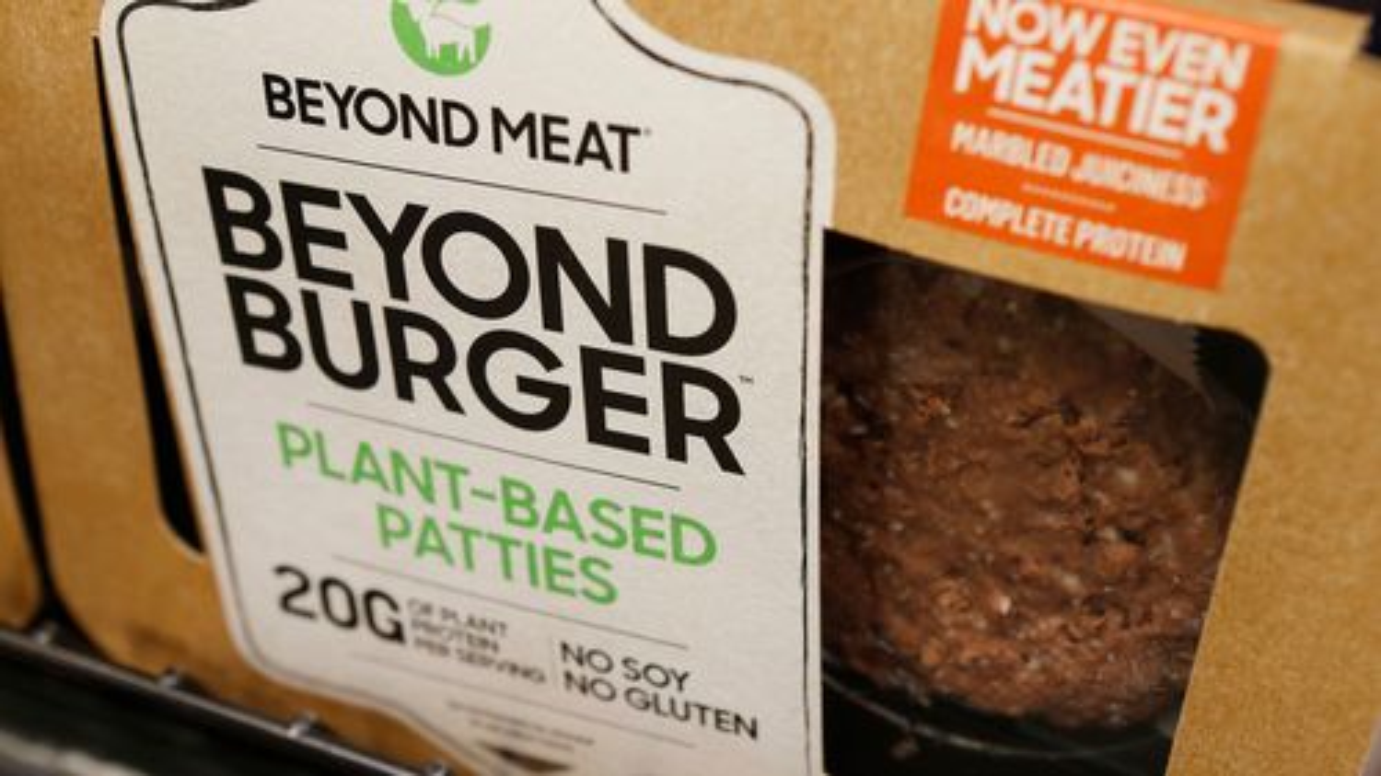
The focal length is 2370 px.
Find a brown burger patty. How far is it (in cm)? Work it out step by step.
Pixel: (1012, 501)
Endpoints: (857, 274), (1155, 711)
Span in the image = √((1155 - 857)² + (711 - 274)²) = 529 px
Physical span ≈ 9.0 cm
Distance from the camera = focal length × physical span / span in the image = 2370 × 9.0 / 529 = 40.3 cm
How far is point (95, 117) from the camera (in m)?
0.430
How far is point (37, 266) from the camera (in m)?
0.458
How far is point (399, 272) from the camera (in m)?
0.418
